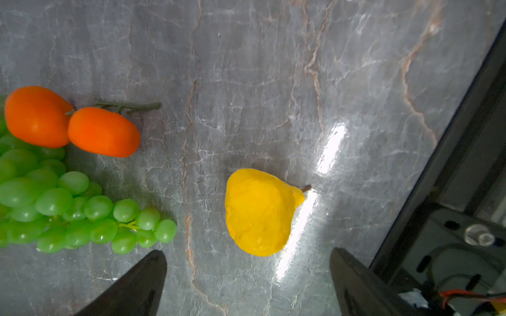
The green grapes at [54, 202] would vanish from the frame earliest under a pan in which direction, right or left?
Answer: right
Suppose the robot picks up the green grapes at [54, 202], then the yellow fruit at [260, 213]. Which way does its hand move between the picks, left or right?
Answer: right
